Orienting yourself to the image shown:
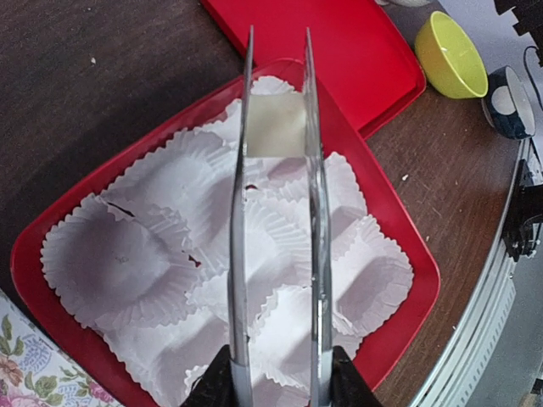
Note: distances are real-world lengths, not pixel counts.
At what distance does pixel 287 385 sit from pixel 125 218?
136 millimetres

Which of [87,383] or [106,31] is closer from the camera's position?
[87,383]

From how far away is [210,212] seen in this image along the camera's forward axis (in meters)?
0.156

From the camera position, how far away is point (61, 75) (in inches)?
5.45

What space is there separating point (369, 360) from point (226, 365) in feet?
0.409

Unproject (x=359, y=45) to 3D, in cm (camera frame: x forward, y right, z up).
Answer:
(24.1, 7.9, 16.4)

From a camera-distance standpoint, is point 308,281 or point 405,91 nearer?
point 308,281

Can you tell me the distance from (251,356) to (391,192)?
0.126 m

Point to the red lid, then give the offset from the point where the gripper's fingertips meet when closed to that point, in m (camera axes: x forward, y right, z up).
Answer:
[357, 51], offset (0.146, 0.075, 0.207)

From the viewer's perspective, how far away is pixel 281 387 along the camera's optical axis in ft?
0.542

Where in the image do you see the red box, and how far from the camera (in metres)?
[422, 288], 0.176 metres

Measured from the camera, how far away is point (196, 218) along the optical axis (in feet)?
0.493

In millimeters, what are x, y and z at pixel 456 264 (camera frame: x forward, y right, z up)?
(272, 196, -58)

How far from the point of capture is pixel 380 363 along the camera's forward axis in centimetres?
15.2

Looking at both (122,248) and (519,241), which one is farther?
(519,241)

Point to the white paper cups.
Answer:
[119, 254]

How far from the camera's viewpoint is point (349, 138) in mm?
158

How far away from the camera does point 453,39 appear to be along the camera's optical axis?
0.879ft

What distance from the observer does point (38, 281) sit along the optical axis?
10.4 centimetres

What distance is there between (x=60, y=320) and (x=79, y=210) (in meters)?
0.055
